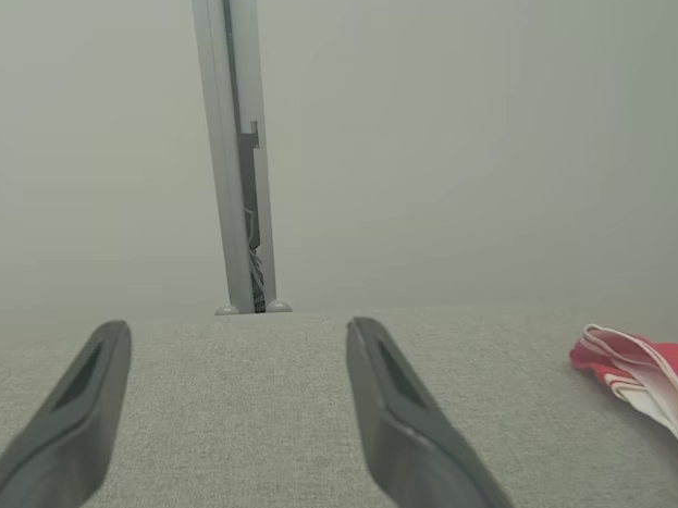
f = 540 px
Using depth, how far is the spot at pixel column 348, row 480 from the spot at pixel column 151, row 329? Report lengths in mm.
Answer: 244
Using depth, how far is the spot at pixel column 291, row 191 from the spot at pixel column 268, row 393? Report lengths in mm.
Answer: 419
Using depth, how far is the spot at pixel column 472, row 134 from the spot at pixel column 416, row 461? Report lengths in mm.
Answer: 671
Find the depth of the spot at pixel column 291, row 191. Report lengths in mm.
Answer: 723
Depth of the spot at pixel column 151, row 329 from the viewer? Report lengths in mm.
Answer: 442
